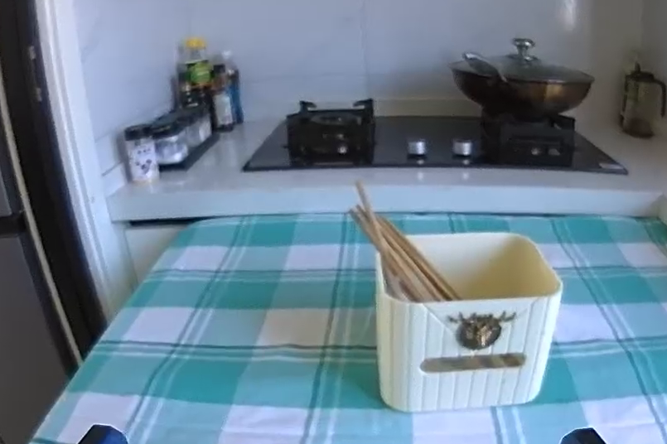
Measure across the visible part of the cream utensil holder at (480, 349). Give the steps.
True size ≈ 15.8 cm
Edge pixels: (377, 324), (556, 317)
Apparent size = √((556 − 377)² + (324 − 317)²) = 179 px
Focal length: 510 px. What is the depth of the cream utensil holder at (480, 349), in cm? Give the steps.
Depth = focal length × true size / apparent size = 510 × 15.8 / 179 = 45.0 cm
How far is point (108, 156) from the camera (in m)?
0.892
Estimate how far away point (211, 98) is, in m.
1.218
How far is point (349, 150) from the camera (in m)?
1.019
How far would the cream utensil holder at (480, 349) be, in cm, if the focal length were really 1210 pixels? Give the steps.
Depth = focal length × true size / apparent size = 1210 × 15.8 / 179 = 106.8 cm
